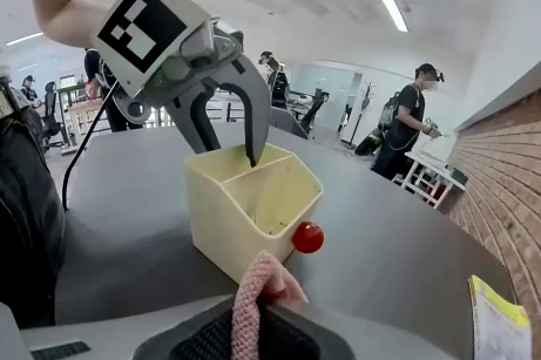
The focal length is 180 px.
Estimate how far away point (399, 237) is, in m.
0.27
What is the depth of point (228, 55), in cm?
12.6
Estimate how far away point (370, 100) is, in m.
3.61
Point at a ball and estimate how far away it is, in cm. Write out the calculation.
Location: (308, 237)
Edge pixels: (301, 252), (315, 224)
Span in pixels = √((315 - 301)² + (252 - 224)²) = 31 px
Real span ≈ 3.1 cm
Depth = focal length · real span / span in pixels = 180 · 3.1 / 31 = 18.0 cm
